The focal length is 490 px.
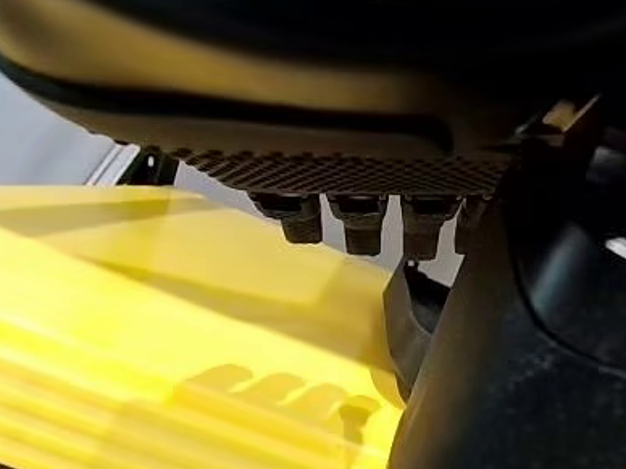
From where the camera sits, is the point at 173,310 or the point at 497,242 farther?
the point at 173,310

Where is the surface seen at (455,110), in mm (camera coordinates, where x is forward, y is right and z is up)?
(61, 18, 16)

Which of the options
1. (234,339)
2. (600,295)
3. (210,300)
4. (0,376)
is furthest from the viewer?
(210,300)

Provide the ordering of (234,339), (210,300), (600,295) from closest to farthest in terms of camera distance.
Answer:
1. (600,295)
2. (234,339)
3. (210,300)

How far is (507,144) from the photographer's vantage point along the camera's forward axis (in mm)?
65

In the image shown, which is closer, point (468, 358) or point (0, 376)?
point (468, 358)

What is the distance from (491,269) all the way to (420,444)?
0.109 feet

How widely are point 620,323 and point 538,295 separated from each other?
11 mm

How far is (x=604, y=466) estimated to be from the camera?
59 mm

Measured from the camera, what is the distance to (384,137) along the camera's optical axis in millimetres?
68

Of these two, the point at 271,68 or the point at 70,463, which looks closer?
the point at 271,68

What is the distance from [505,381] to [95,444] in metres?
0.143

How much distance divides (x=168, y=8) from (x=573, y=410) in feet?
0.225

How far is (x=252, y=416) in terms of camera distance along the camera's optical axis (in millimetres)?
159

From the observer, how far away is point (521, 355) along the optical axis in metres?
0.063

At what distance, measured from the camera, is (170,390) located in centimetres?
16.1

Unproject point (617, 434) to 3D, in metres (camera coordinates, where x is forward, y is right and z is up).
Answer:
(0.058, 0.041, -0.027)

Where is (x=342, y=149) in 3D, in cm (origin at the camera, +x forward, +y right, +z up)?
(7.3, 0.5, 1.2)

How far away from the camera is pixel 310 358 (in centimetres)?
21.3

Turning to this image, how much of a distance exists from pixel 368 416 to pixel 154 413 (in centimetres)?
7.2

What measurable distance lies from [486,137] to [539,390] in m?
0.036

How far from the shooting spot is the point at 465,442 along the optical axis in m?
0.071

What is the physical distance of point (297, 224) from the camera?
14.2cm
